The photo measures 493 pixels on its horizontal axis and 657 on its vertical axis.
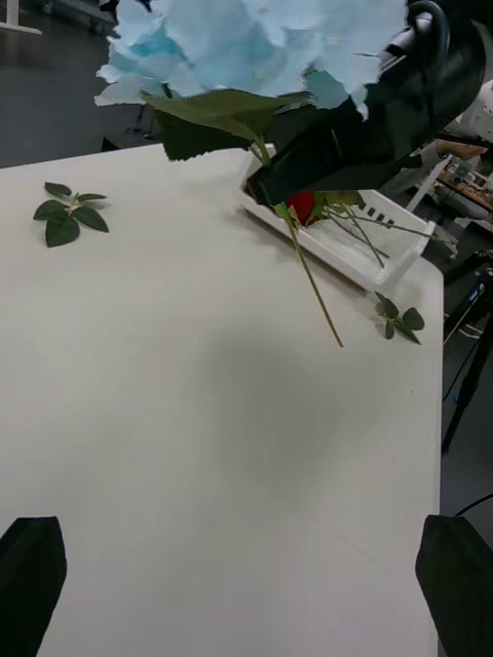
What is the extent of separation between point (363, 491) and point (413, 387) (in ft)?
0.77

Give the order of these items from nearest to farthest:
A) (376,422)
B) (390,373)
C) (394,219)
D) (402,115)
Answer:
(402,115) → (376,422) → (390,373) → (394,219)

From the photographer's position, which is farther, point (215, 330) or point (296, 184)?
point (215, 330)

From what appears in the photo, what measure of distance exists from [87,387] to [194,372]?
0.376ft

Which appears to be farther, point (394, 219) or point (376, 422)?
point (394, 219)

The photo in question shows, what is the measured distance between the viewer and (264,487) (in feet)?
1.23

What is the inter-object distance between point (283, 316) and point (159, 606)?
401 mm

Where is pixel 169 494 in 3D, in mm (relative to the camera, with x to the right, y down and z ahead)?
(-62, 138, 334)

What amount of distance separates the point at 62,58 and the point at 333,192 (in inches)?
158.30

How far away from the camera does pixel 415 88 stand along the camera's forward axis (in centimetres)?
26.8

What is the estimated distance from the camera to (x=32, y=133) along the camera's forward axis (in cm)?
237.4

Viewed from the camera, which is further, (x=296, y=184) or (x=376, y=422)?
(x=376, y=422)

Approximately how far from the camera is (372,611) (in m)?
0.33

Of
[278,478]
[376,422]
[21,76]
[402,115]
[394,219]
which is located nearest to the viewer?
[402,115]

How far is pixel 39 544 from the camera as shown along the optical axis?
0.324 ft

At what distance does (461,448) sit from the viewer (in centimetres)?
184.4

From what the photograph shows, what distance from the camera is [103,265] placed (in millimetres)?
516

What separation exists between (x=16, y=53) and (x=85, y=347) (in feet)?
13.00

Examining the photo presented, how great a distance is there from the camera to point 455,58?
273 millimetres

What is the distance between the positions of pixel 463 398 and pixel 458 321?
1.625 feet

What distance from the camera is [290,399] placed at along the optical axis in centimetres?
47.3

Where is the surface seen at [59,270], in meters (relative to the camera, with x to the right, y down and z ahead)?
(-0.220, -0.069, 0.476)

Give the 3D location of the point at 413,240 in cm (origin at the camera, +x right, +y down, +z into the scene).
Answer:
(37.1, -19.4, 88.1)
